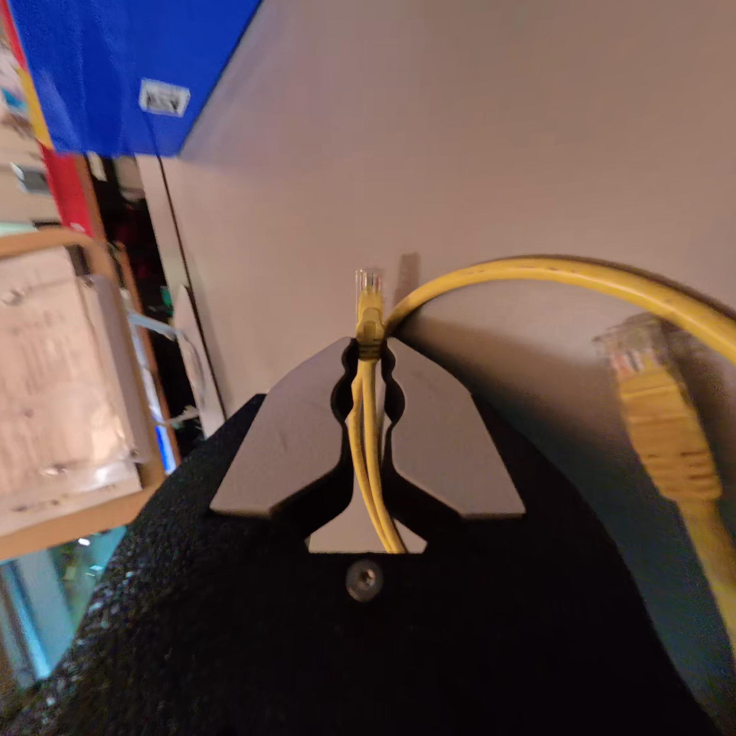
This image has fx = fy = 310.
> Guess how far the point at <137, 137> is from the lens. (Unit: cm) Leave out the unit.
29.0
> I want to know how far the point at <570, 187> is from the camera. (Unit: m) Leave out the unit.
0.082
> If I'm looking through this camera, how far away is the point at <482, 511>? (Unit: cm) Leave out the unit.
6.3
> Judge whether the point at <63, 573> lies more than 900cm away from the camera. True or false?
False
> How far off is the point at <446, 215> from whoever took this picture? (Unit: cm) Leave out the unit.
11.1
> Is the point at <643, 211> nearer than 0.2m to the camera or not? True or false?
True
